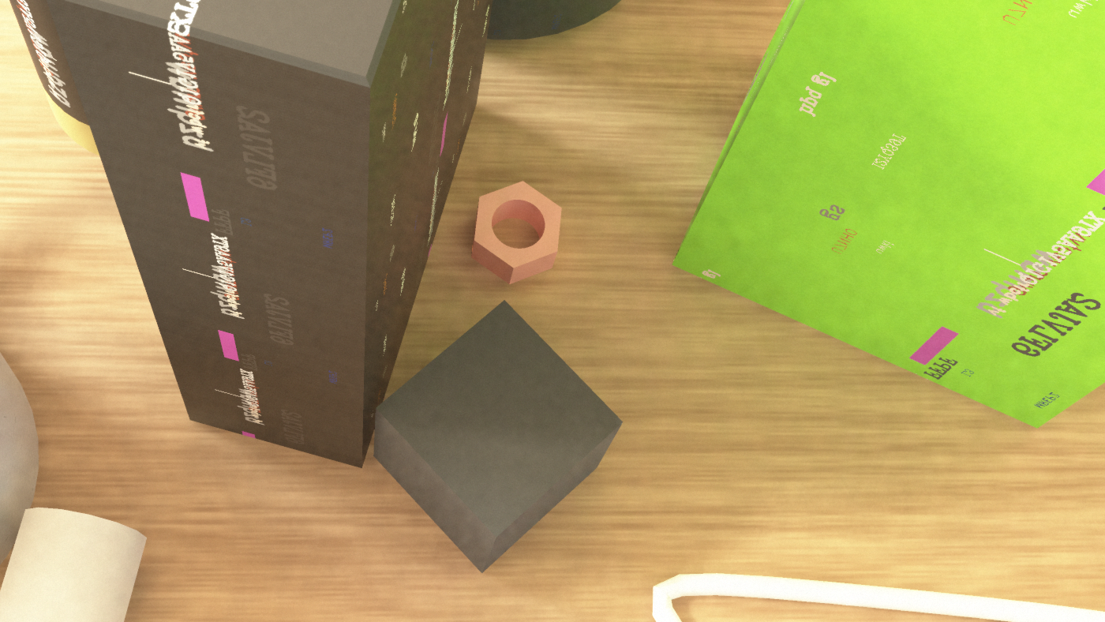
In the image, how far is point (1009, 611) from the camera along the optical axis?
0.332m

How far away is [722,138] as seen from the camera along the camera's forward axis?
372 millimetres

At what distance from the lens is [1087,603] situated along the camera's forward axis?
34.0 centimetres

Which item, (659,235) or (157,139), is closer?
(157,139)

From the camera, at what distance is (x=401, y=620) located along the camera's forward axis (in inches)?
12.59

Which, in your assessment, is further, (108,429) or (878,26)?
(108,429)

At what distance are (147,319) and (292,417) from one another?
5.2 cm

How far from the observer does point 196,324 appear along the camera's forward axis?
0.268 meters

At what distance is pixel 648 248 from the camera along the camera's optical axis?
35.9cm

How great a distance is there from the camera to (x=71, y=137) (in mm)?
350

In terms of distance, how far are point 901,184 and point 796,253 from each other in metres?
0.044

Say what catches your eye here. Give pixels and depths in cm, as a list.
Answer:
- nut (526,210): 35.2 cm

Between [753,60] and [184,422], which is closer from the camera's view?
[184,422]

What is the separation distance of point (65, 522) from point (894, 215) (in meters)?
0.174

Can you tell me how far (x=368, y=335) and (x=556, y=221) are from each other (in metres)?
0.098

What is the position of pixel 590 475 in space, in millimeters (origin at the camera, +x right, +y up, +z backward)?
(9, -37, -336)

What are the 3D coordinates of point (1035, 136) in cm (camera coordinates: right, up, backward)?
(8.3, 3.0, -25.8)

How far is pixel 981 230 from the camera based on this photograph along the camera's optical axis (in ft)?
0.952
